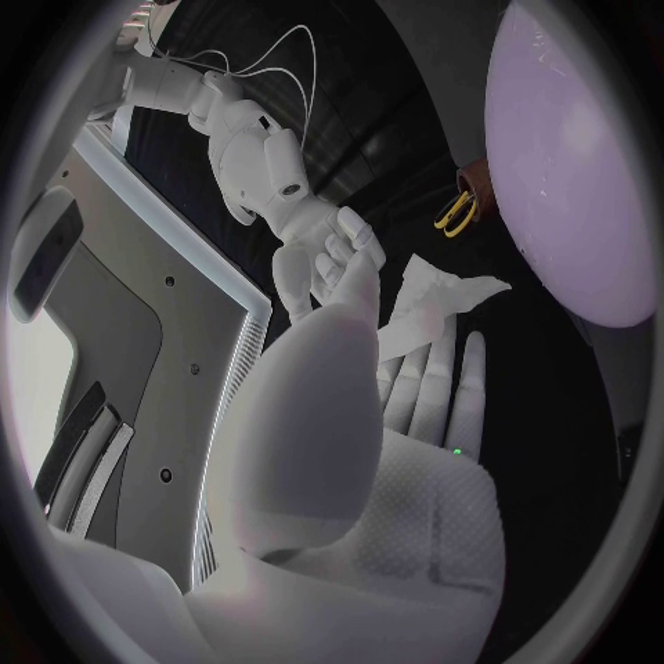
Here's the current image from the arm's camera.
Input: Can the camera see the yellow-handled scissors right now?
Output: Yes
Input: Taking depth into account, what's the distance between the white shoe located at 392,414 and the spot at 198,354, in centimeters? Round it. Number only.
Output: Not in the image
